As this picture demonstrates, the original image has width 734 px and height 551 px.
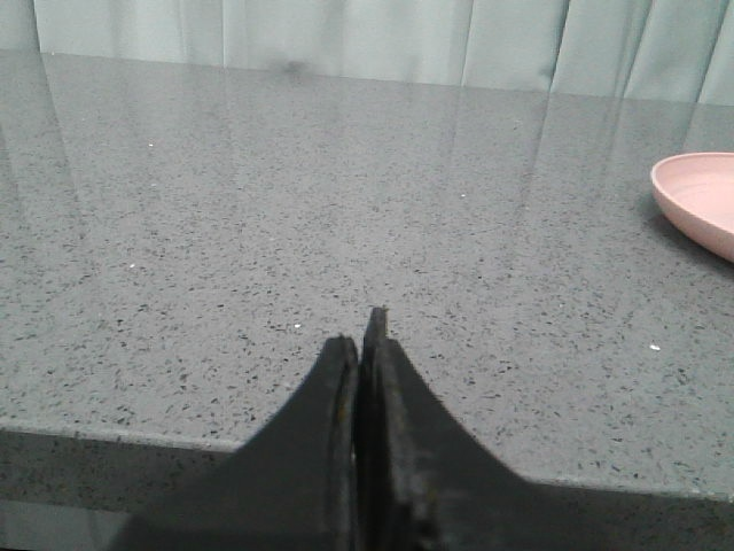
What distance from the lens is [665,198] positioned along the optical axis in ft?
1.13

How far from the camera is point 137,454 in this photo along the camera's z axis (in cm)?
18.9

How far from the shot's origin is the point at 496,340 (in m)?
0.25

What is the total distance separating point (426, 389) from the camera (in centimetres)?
9.5

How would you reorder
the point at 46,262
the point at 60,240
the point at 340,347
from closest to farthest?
the point at 340,347 → the point at 46,262 → the point at 60,240

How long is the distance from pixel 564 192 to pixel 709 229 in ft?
0.39

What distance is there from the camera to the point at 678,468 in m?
0.19

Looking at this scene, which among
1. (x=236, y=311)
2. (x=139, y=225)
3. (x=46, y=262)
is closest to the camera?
(x=236, y=311)

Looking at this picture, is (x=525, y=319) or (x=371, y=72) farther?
(x=371, y=72)

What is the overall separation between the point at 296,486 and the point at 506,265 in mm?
262

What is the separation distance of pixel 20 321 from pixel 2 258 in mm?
64

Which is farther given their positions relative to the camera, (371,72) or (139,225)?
(371,72)

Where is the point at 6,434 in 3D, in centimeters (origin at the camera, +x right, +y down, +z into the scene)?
(-12.1, 6.2, 18.9)

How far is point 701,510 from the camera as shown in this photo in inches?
7.20

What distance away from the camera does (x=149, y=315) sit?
0.824 feet

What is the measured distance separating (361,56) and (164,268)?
1.749ft

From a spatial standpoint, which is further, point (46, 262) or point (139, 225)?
point (139, 225)

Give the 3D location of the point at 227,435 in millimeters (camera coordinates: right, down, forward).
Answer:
(-48, 63, 192)

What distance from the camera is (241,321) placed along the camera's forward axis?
0.820 ft

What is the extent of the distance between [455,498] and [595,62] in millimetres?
766

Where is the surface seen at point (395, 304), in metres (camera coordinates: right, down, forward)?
(0.013, 0.026, 0.269)

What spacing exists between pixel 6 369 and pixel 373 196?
237 millimetres

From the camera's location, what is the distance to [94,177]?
1.280ft
